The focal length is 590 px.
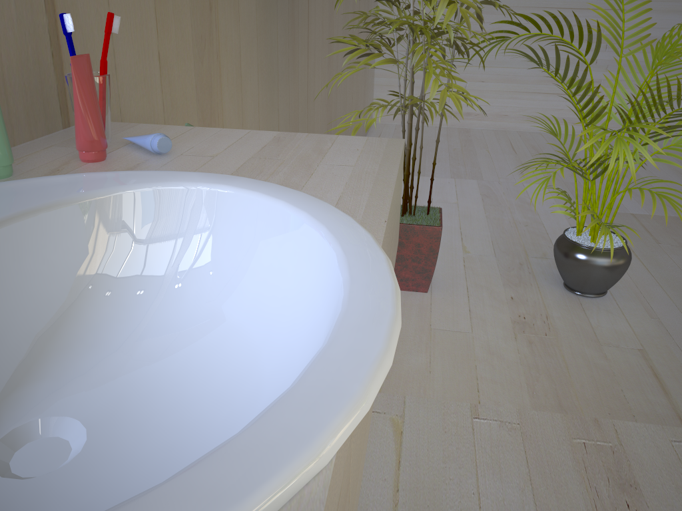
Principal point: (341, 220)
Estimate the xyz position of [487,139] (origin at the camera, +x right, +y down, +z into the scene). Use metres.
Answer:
(1.40, -0.77, 5.64)

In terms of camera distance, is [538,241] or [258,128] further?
[538,241]

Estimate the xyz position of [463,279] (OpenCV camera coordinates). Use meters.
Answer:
(0.46, 0.22, 2.21)

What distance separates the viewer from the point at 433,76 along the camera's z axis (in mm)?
5977

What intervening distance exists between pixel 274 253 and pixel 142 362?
0.17 meters

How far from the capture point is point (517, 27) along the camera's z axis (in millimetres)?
5700

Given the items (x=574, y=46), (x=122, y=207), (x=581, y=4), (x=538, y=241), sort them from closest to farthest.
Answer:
(x=122, y=207), (x=574, y=46), (x=538, y=241), (x=581, y=4)

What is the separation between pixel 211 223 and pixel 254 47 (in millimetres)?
1367

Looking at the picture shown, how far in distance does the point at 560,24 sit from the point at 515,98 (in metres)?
4.28

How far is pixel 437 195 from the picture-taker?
3.15m

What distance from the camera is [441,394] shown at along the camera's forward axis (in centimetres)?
156

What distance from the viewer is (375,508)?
1210 millimetres

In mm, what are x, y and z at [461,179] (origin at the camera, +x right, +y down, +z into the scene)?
(703, -234, 3427)

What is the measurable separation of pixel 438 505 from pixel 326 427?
108 centimetres

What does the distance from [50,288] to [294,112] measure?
203 centimetres

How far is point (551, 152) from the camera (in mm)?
5231

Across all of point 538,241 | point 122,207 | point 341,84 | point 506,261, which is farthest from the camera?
point 341,84

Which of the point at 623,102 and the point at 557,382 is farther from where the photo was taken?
the point at 623,102

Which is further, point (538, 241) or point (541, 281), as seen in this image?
point (538, 241)

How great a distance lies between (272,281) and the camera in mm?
575

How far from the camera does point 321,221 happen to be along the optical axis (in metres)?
0.55

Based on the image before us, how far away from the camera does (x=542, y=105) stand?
592 cm

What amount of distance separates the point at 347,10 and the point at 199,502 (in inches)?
153
